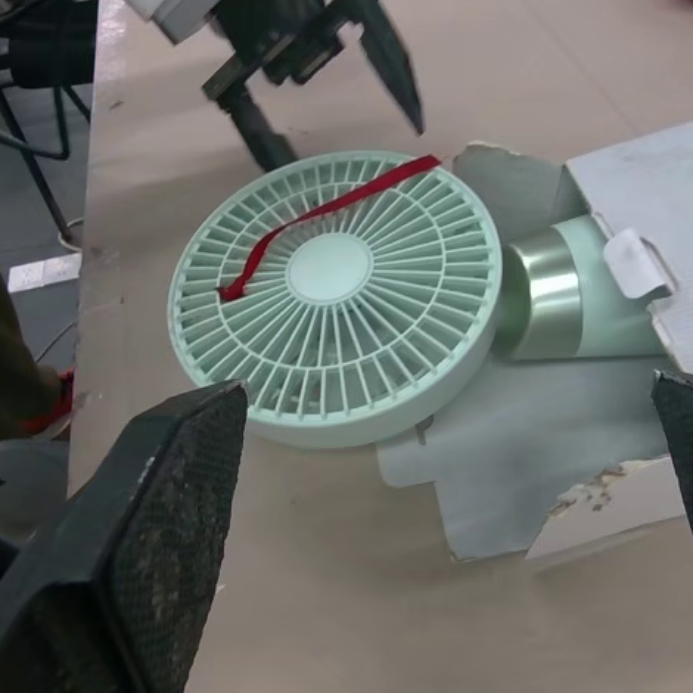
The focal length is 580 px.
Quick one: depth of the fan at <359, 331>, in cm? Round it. 21 centimetres
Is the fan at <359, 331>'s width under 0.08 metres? No
